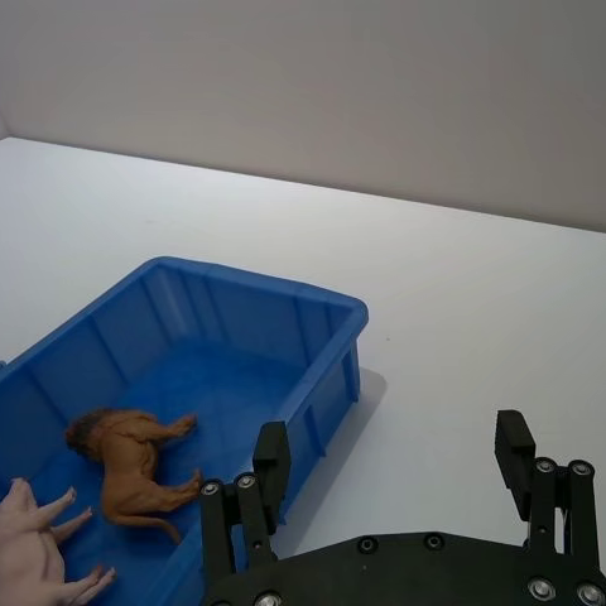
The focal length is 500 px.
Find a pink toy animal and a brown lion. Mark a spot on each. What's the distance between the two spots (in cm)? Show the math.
Pink toy animal: pixel (24, 571), depth ≈ 22.6 cm
Brown lion: pixel (123, 441), depth ≈ 28.3 cm
Offset across the image ≈ 4.6 cm
Depth offset = 28.3 - 22.6 = 5.7 cm
Straight-line distance = sqrt(offset across the image^2 + depth offset^2) = sqrt(4.6^2 + 5.7^2) = 7.3 cm
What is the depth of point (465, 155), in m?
0.510
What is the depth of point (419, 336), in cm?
38.8
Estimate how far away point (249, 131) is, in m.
0.604
